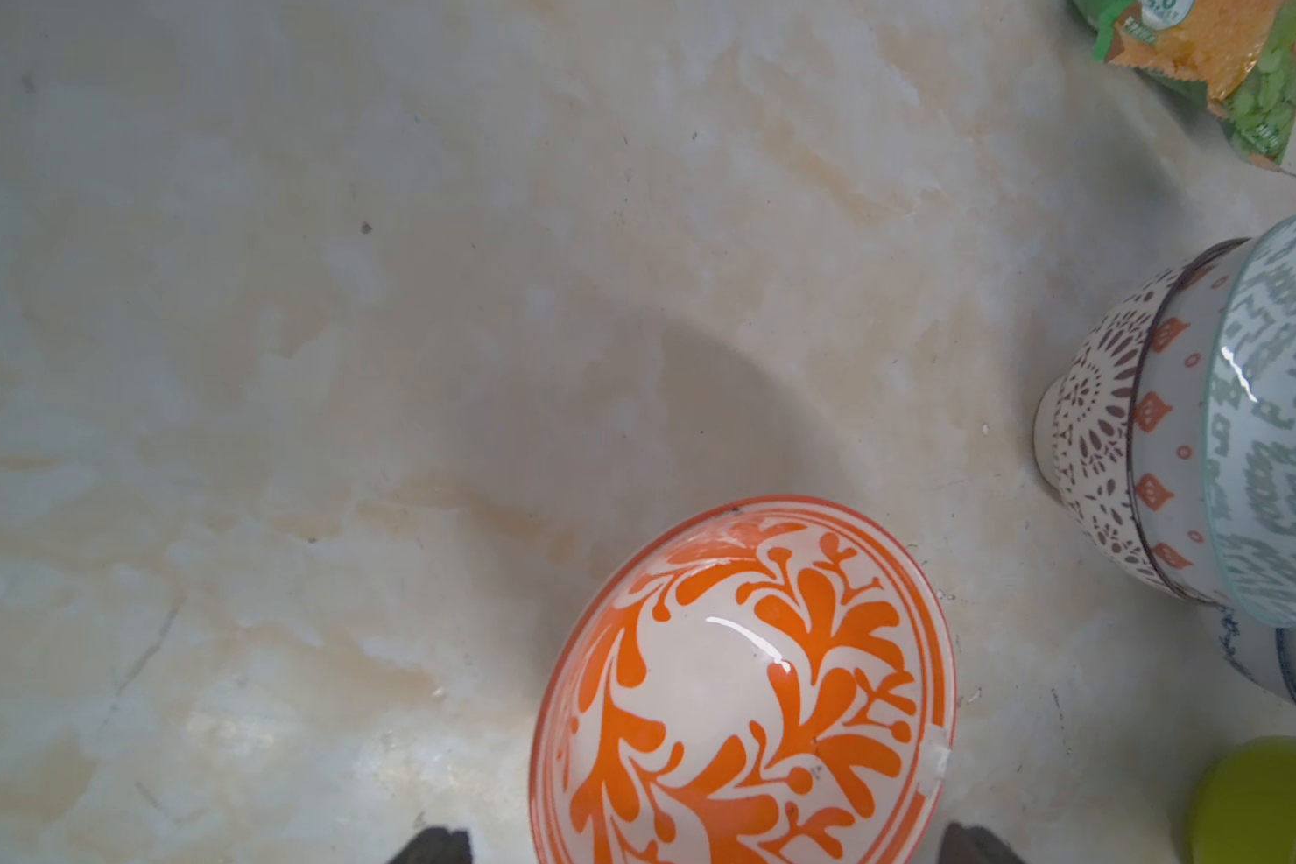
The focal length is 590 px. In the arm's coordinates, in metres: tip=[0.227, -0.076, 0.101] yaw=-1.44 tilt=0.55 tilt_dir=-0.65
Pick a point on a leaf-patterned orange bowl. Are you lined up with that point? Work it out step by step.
Leaf-patterned orange bowl: at (741, 735)
Spot straight below the gripper: (561, 653)
Gap right in the picture ≈ 0.053 m
Gap up in the picture ≈ -0.027 m
Picture right, in the arm's axes = (cos(yaw), sin(yaw)) = (cos(-1.44), sin(-1.44)) = (0.130, -0.991)
Picture up, in the arm's axes = (-sin(yaw), cos(yaw)) = (0.991, 0.130)
Move = gap right × picture right + gap up × picture up = 0.053 × (0.130, -0.991) + (-0.027) × (0.991, 0.130) = (-0.020, -0.056) m
Goal = tip + move = (0.227, -0.076) + (-0.020, -0.056) = (0.207, -0.132) m
Distance to move = √((-0.020)² + (-0.056)²) = 0.059 m
Lined up (within 0.02 m)? 0.059 ≥ 0.02, so no
